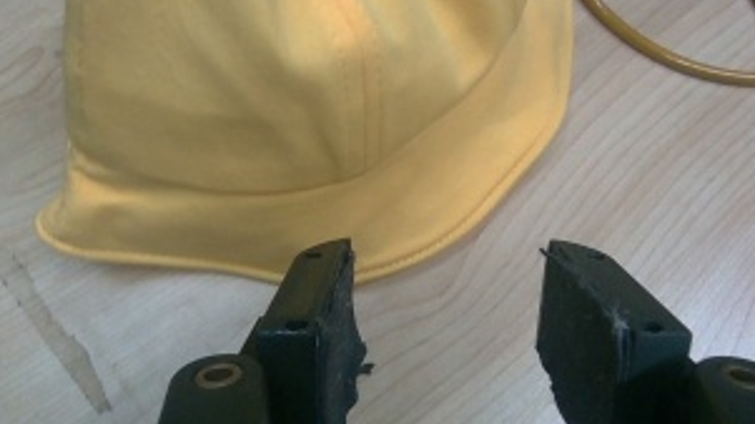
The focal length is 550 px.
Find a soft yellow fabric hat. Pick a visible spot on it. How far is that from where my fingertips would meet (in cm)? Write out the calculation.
Where the fingertips would meet: pixel (445, 305), depth ≈ 11.4 cm
Soft yellow fabric hat: pixel (312, 104), depth ≈ 14.5 cm
Ahead = object depth - fingertip depth = 14.5 - 11.4 = 3.1 cm
Right of the fingertips ≈ -3.3 cm
Down from the fingertips ≈ -5.1 cm
Distance = √(ahead² + right² + down²) = √(3.1² + (-3.3)² + (-5.1)²) = 6.8 cm
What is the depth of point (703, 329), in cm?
20.2
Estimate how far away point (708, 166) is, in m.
0.222
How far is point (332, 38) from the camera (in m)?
0.138
